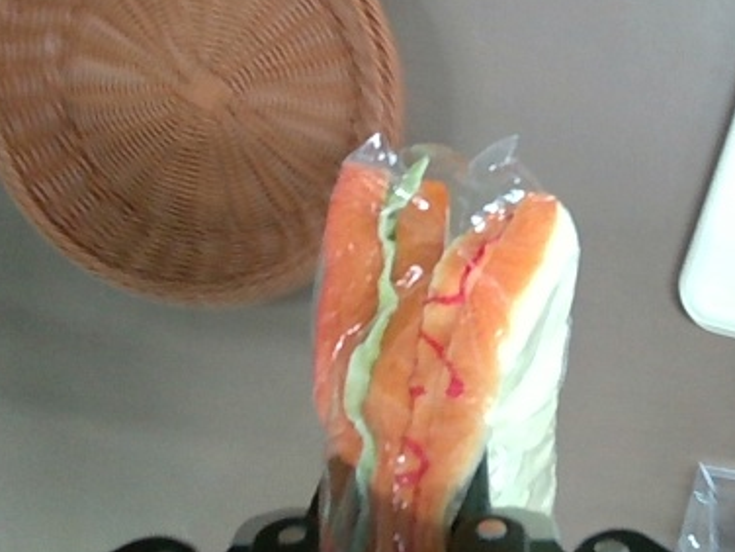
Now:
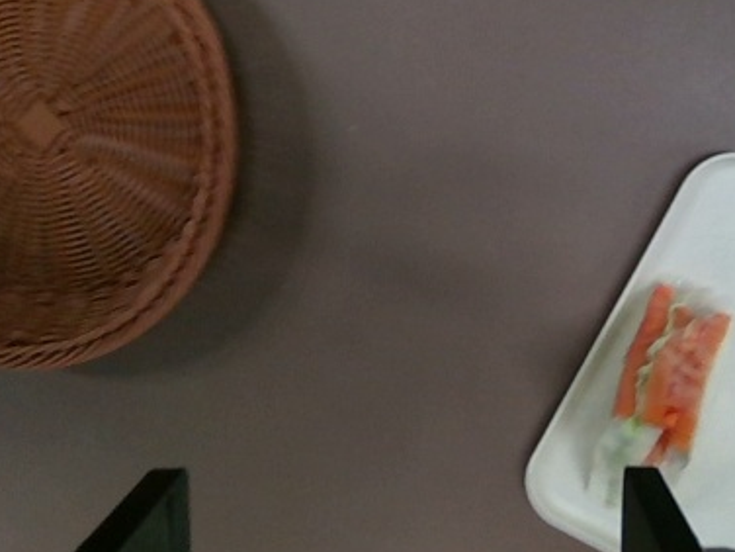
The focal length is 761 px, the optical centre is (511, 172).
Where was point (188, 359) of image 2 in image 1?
hidden
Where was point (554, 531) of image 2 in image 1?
[714, 337]
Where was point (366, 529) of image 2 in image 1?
hidden
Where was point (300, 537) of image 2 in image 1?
hidden
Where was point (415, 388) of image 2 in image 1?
hidden
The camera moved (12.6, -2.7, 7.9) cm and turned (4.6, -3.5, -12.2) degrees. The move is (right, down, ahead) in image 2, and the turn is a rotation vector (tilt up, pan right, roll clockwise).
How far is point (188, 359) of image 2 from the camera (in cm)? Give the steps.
Same point in image 1: hidden, so can't triangulate
Depth ~ 50.6 cm
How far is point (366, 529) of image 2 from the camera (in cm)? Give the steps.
Same point in image 1: hidden, so can't triangulate
Depth ~ 50.5 cm
